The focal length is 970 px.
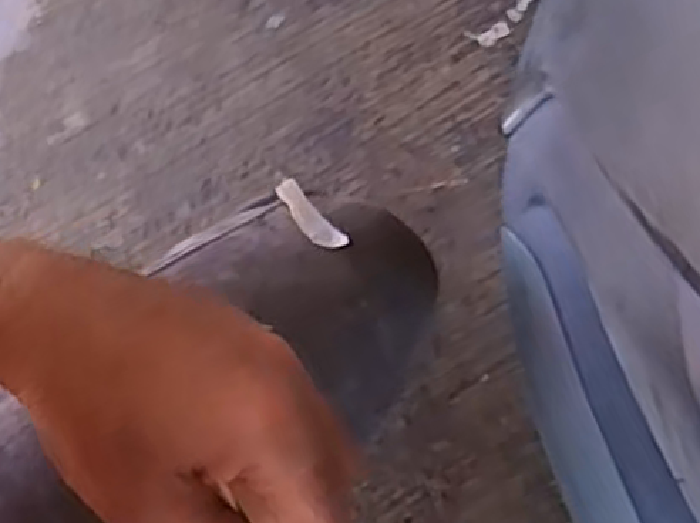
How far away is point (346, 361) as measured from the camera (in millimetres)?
557

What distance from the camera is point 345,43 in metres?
0.97

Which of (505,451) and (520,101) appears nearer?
(520,101)

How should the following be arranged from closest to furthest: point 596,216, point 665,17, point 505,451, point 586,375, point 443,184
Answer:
point 665,17, point 596,216, point 586,375, point 505,451, point 443,184

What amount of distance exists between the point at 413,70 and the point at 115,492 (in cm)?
71.4

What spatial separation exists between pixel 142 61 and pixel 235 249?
0.45 metres

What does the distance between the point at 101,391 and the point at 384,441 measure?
1.780 feet

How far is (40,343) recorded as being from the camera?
1.015 feet

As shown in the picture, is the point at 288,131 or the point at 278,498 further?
the point at 288,131

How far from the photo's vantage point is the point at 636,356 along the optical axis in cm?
43.1

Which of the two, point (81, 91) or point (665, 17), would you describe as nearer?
point (665, 17)

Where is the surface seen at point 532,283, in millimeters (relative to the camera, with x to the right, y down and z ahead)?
(121, 14, 646)

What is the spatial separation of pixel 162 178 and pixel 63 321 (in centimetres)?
61.6

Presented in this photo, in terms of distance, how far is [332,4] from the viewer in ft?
3.23

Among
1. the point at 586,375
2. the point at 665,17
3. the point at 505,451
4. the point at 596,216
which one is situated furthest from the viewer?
the point at 505,451

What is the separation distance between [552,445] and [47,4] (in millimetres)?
658

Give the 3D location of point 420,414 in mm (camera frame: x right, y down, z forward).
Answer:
(60, 130, 832)

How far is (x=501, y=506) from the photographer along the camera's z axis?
2.659 ft

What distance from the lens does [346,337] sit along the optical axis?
55.7cm

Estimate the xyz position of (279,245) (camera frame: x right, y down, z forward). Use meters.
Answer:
(-0.042, -0.010, 0.577)

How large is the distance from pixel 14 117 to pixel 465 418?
52.3 cm

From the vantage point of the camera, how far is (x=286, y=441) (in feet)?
1.03

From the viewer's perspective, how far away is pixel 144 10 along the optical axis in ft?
3.21
